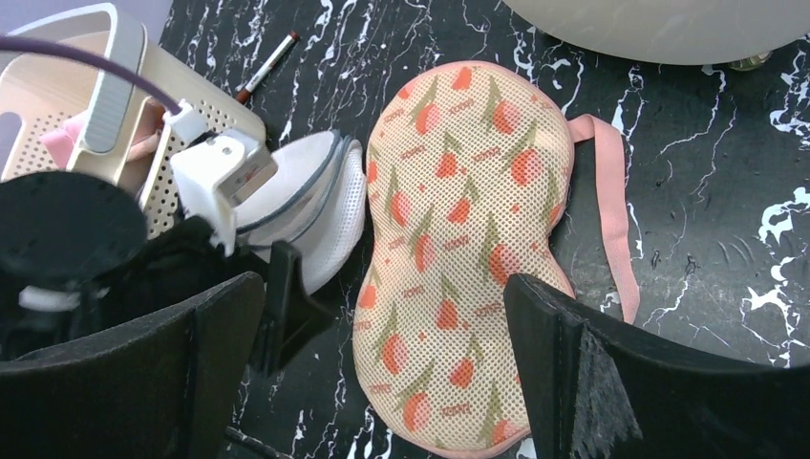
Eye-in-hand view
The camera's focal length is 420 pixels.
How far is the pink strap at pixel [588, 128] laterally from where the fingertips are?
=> 16.0 cm right.
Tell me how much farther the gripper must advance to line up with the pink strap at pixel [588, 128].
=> 19.4 cm.
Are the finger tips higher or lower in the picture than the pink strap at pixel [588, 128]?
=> Lower.
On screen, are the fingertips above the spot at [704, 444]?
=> Yes.
